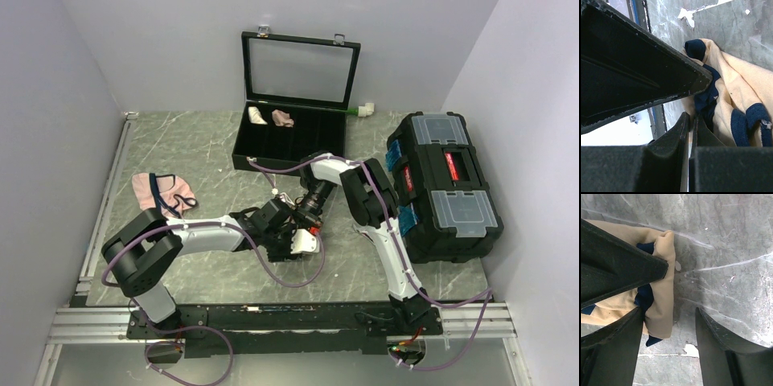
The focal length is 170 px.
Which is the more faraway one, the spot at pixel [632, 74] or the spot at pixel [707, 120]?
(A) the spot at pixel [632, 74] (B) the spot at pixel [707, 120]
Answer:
(B) the spot at pixel [707, 120]
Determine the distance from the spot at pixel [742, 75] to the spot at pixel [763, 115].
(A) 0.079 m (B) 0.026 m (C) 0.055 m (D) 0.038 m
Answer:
(B) 0.026 m
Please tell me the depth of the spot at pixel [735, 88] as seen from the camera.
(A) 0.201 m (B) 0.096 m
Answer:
(B) 0.096 m
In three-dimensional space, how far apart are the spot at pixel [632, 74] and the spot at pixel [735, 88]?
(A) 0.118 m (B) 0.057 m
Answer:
(B) 0.057 m
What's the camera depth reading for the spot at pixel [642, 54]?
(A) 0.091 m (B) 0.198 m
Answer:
(A) 0.091 m
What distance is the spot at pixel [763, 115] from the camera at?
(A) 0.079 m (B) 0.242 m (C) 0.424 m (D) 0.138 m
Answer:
(A) 0.079 m
